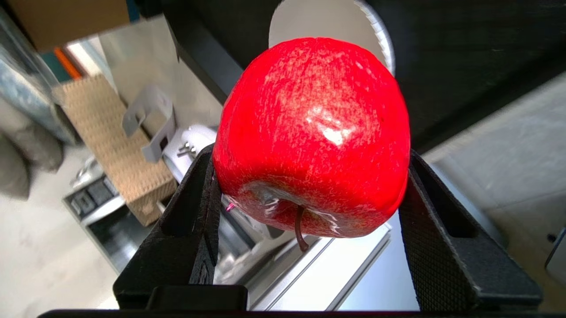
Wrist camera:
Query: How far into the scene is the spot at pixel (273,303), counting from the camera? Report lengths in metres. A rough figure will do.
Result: 0.27
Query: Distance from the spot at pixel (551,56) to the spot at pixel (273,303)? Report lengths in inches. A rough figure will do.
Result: 11
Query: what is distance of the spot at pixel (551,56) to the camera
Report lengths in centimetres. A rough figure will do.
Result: 12
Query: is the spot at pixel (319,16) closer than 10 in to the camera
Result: Yes.
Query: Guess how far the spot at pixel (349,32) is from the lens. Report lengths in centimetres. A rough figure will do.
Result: 18
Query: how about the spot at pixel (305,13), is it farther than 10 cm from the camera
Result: Yes.
